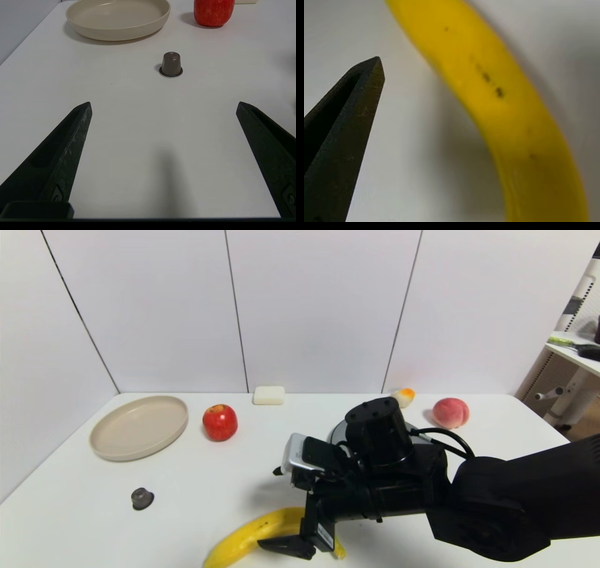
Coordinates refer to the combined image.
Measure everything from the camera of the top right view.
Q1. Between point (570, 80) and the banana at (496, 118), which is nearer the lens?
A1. banana at (496, 118)

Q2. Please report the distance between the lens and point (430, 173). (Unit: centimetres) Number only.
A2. 19.8

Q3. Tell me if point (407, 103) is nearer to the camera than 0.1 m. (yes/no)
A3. no

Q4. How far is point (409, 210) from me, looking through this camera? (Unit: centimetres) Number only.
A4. 19.2

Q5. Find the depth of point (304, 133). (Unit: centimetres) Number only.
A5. 9.7

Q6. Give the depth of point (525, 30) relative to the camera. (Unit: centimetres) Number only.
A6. 22.7

